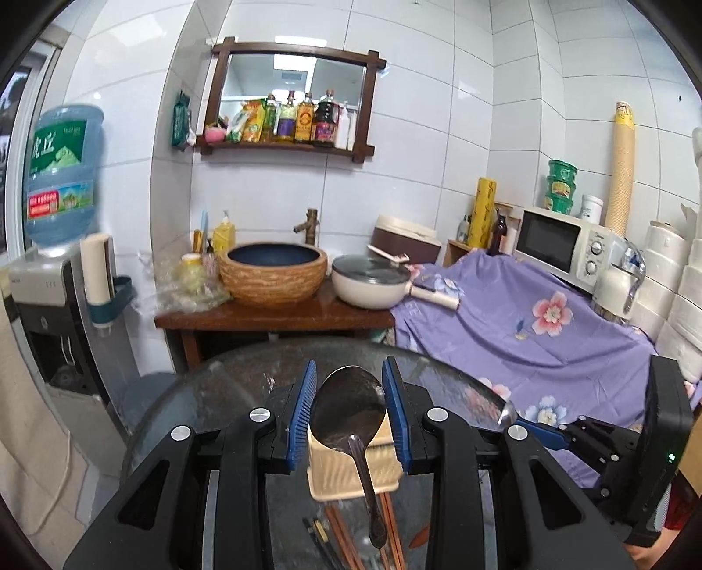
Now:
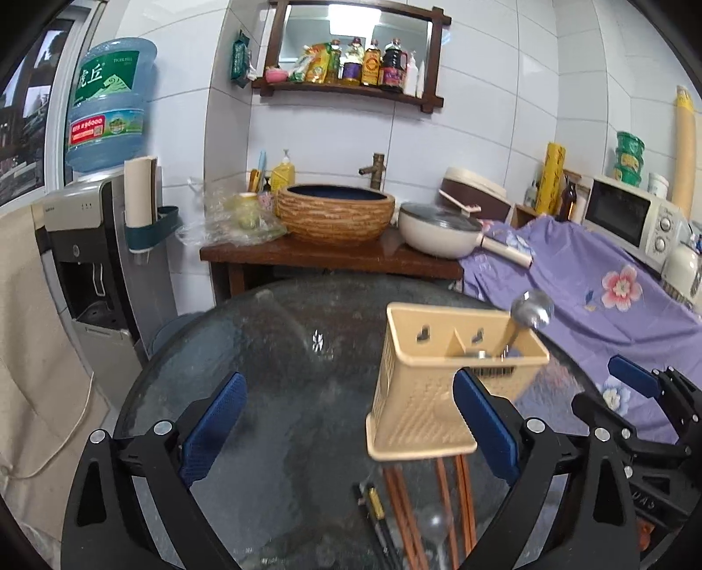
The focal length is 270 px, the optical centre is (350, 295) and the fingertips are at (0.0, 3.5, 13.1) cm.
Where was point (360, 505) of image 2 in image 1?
[310, 532]
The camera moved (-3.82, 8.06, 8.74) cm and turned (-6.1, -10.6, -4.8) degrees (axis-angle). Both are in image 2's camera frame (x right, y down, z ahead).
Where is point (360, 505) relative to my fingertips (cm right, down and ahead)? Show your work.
In image 1: (310, 532)
Lens distortion: too large to triangulate
Depth by eye ≈ 20.2 cm
Right of the camera ≈ 0.9 cm
Down from the camera ≈ 20.2 cm
Offset = (right, down, depth) − fingertips = (0.9, 20.2, 20.2) − (0.0, 3.5, 13.1) = (0.9, 16.7, 7.1) cm
Between the fingers? no
